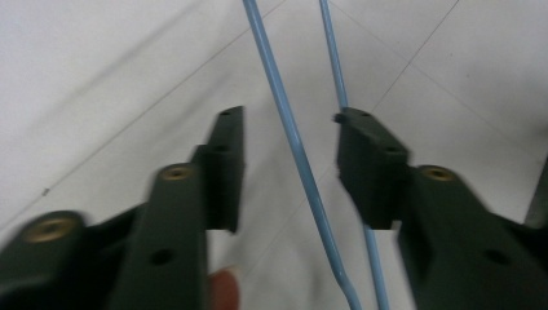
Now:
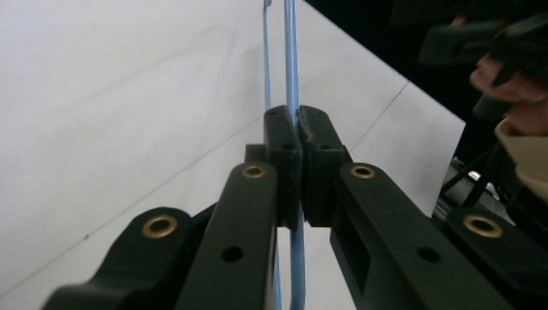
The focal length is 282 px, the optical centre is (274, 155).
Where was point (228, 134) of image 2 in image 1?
[239, 29]
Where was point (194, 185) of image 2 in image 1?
[195, 107]
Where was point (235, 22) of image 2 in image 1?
out of view
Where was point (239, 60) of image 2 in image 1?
out of view
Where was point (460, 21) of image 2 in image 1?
out of view
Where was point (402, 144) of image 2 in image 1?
[509, 19]
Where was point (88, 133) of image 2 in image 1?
[36, 47]
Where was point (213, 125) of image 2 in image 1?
[217, 18]
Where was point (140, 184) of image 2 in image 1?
[117, 112]
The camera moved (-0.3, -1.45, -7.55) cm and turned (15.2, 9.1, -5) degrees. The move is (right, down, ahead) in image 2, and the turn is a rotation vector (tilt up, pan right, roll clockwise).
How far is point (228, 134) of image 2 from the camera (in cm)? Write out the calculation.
In image 1: (239, 29)
Lens distortion: small
With the camera's turn undone = (239, 29) rotated by (-15.2, -9.1, 5) degrees = (204, 104)
Disparity in y = 104 - 134 = -30 px
Pixels from centre = 104 - 155 = -51 px
Depth = (focal length * move down - pixels from centre * move ahead) / disparity = (282 * (-1.45) - (-51) * (-7.55)) / (-30) = (-408.9 - 385.05) / (-30) = -793.95 / (-30) = 26.5 cm
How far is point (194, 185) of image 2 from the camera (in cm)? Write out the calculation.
In image 1: (195, 107)
Lens distortion: small
With the camera's turn undone = (195, 107) rotated by (-15.2, -9.1, 5) degrees = (147, 173)
Disparity in x = 147 - 194 = -47 px
Pixels from centre = 147 - 274 = -127 px
Depth = (focal length * move right - pixels from centre * move ahead) / disparity = (282 * (-0.3) - (-127) * (-7.55)) / (-47) = (-84.6 - 958.85) / (-47) = -1043.45 / (-47) = 22.2 cm
